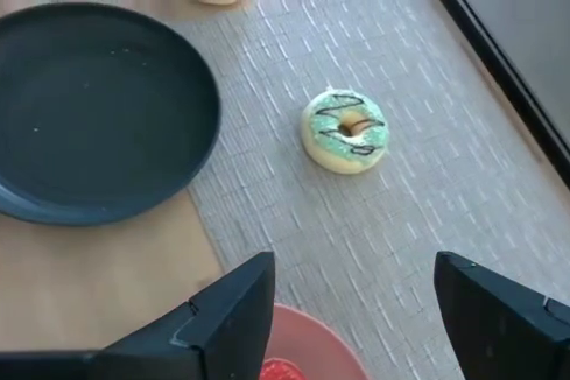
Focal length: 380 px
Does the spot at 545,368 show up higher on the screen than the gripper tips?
No.
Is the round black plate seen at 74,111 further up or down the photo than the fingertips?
In the photo, the round black plate seen at 74,111 appears further up.
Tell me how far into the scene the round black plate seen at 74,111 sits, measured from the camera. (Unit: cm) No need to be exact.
The round black plate seen at 74,111 sits about 30 centimetres away.
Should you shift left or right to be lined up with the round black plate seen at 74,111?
Easy: left.
